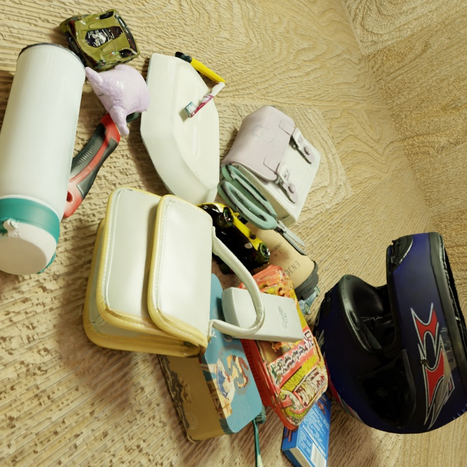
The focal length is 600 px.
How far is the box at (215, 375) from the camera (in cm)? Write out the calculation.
Edge pixels: (211, 273), (263, 420)
True span across the line of sight ~ 17.2 cm
Apparent span = sqrt((263 - 211)**2 + (420 - 273)**2) = 156 px
Depth = focal length * true span / apparent span = 600 * 17.2 / 156 = 66.2 cm
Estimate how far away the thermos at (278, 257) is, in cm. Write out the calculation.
Edge pixels: (247, 222), (309, 296)
True span across the line of sight ~ 14.3 cm
Apparent span = sqrt((309 - 247)**2 + (296 - 222)**2) = 97 px
Depth = focal length * true span / apparent span = 600 * 14.3 / 97 = 88.5 cm
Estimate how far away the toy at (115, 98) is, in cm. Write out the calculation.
Edge pixels: (86, 67), (127, 135)
True span across the line of sight ~ 9.3 cm
Apparent span = sqrt((127 - 86)**2 + (135 - 67)**2) = 79 px
Depth = focal length * true span / apparent span = 600 * 9.3 / 79 = 70.6 cm
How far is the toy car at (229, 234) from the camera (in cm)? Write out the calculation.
Edge pixels: (209, 202), (231, 273)
True span across the line of sight ~ 9.8 cm
Apparent span = sqrt((231 - 209)**2 + (273 - 202)**2) = 74 px
Depth = focal length * true span / apparent span = 600 * 9.8 / 74 = 79.5 cm
